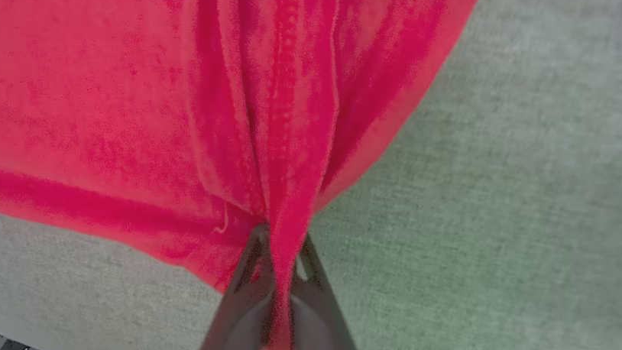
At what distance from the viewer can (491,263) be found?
4.33 inches

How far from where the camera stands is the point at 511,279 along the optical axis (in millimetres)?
110

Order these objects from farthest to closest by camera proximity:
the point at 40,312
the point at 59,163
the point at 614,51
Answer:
1. the point at 40,312
2. the point at 59,163
3. the point at 614,51

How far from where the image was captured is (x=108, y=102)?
113 millimetres

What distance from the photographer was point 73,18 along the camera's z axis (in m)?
0.107

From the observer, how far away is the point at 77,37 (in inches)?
4.25

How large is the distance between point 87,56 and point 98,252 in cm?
7.2

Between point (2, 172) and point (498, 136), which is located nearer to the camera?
point (498, 136)

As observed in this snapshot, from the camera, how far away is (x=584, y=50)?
93 millimetres

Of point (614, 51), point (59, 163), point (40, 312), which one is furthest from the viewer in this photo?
point (40, 312)

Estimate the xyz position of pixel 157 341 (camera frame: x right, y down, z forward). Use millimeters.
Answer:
(-60, 65, 145)

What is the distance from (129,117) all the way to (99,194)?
0.030 meters

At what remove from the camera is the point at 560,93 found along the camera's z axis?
0.096 metres

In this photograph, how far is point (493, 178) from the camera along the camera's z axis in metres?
0.104

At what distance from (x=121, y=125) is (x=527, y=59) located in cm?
11.4

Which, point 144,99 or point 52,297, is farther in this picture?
point 52,297

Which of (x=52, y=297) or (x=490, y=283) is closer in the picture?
(x=490, y=283)

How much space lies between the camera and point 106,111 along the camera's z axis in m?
0.114

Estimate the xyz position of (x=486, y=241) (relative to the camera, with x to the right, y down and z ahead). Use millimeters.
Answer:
(47, 18, 109)

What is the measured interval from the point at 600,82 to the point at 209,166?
100mm

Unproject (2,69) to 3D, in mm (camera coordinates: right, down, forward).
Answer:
(-103, -35, 114)

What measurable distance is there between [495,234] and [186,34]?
100 millimetres

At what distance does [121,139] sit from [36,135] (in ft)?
0.109
